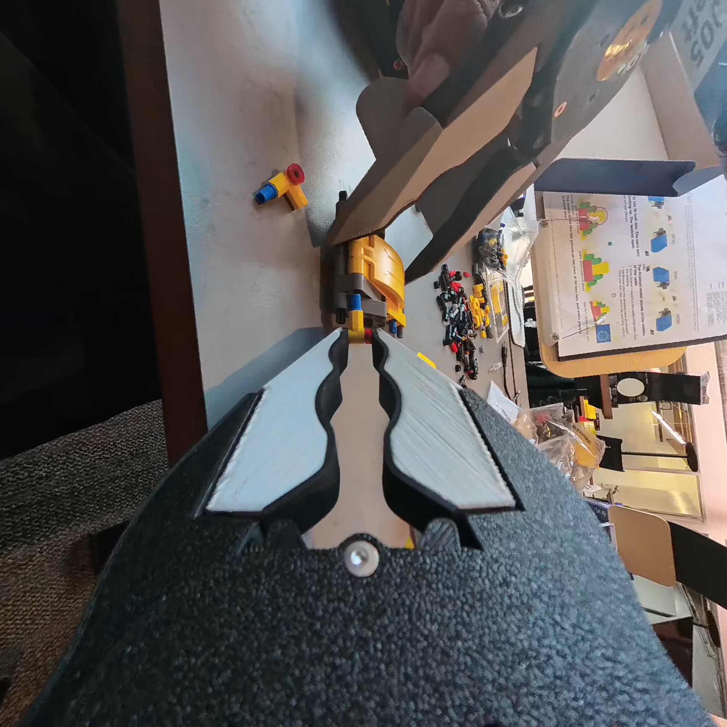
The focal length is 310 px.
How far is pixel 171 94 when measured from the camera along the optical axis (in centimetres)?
10.2

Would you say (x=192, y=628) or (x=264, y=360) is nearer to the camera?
(x=192, y=628)

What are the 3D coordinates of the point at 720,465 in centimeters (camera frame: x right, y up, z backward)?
(569.9, -163.6, -487.1)

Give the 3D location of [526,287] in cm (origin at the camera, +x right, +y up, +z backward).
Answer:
(40.2, 18.8, -75.4)

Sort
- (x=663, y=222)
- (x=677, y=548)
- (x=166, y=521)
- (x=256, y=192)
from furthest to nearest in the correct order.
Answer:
1. (x=677, y=548)
2. (x=663, y=222)
3. (x=256, y=192)
4. (x=166, y=521)

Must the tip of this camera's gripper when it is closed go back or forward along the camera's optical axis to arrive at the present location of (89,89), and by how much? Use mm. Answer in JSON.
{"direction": "forward", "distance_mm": 31}

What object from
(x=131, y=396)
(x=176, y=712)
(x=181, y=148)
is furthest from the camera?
(x=131, y=396)

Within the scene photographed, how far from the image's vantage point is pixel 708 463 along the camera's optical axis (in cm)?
494.2

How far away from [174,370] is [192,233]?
0.048 metres

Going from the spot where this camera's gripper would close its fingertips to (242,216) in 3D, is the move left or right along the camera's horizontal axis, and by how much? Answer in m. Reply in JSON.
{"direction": "left", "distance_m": 0.047}

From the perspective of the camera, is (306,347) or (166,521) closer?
(166,521)

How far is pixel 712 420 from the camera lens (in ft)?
16.031

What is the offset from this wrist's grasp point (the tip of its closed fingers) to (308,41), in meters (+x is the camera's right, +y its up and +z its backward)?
(-0.029, 0.159, -0.011)

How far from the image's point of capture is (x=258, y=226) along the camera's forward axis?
0.127 m

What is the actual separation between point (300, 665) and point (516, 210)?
1.572 ft

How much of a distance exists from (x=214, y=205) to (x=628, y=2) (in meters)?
0.167

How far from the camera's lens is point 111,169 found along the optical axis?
0.181m

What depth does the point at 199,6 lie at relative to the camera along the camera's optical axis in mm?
113

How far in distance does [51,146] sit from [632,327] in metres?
0.723

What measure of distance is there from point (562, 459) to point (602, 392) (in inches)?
55.42

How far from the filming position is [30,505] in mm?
524

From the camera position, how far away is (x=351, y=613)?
0.149 feet

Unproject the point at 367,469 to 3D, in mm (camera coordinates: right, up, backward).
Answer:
(2, -61, -175)

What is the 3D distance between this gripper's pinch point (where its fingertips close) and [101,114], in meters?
0.216

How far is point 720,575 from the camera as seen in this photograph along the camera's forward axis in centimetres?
126.4

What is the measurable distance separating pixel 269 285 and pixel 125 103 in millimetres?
189

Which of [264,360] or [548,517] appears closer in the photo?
[548,517]
